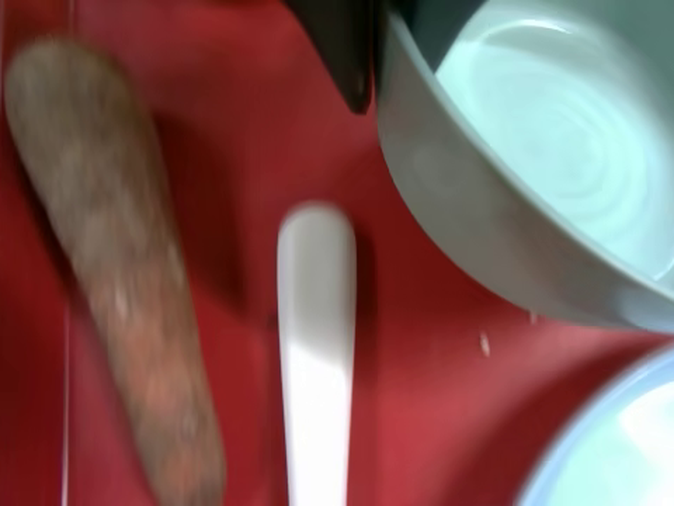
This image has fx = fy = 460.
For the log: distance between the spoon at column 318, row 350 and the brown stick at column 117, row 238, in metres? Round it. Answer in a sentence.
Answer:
A string stretched from the spoon at column 318, row 350 to the brown stick at column 117, row 238 would measure 0.06 meters.
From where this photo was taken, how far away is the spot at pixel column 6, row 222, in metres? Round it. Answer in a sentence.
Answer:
Measured from the camera, the spot at pixel column 6, row 222 is 0.12 meters away.
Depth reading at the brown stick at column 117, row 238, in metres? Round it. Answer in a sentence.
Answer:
The range from the camera to the brown stick at column 117, row 238 is 0.11 meters.
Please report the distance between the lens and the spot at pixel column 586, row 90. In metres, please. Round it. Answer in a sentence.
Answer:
In camera coordinates, the spot at pixel column 586, row 90 has a depth of 0.13 meters.
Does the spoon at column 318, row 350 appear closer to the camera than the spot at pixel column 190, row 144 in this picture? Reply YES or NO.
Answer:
YES
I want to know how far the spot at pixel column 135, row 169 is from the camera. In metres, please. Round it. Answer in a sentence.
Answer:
The picture puts the spot at pixel column 135, row 169 at a depth of 0.12 meters.
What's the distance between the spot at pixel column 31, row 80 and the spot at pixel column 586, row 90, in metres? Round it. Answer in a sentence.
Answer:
distance from the spot at pixel column 31, row 80 to the spot at pixel column 586, row 90 is roughly 0.15 meters
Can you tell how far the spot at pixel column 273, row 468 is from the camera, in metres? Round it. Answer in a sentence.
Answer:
Seen from the camera, the spot at pixel column 273, row 468 lies at a depth of 0.12 meters.
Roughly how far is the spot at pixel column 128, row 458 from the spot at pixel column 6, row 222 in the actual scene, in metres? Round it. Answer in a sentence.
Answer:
The estimated distance from the spot at pixel column 6, row 222 to the spot at pixel column 128, row 458 is 0.07 meters.
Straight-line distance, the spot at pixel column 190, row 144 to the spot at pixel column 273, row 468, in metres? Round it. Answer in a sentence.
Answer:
Measured in 3D, the distance from the spot at pixel column 190, row 144 to the spot at pixel column 273, row 468 is 0.10 meters.
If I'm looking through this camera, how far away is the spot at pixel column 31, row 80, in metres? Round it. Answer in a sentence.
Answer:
Measured from the camera, the spot at pixel column 31, row 80 is 0.12 meters away.
